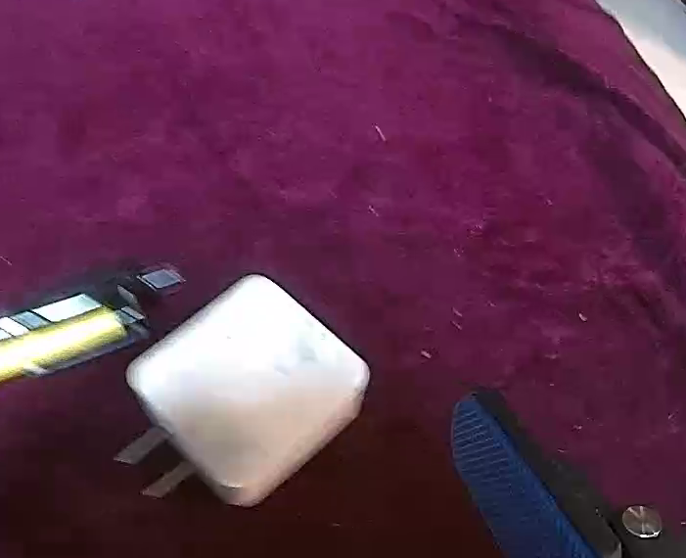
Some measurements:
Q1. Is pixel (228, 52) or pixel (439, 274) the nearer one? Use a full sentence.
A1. Depth-wise, of pixel (228, 52) and pixel (439, 274), the nearer is pixel (439, 274).

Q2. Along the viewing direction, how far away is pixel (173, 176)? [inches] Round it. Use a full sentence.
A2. From the viewpoint of this photo, pixel (173, 176) is 9 in away.

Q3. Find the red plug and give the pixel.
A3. No red plug in view, so I can't say.

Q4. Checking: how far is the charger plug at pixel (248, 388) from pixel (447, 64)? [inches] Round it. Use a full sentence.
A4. Between the charger plug at pixel (248, 388) and pixel (447, 64), the distance is 8 in.

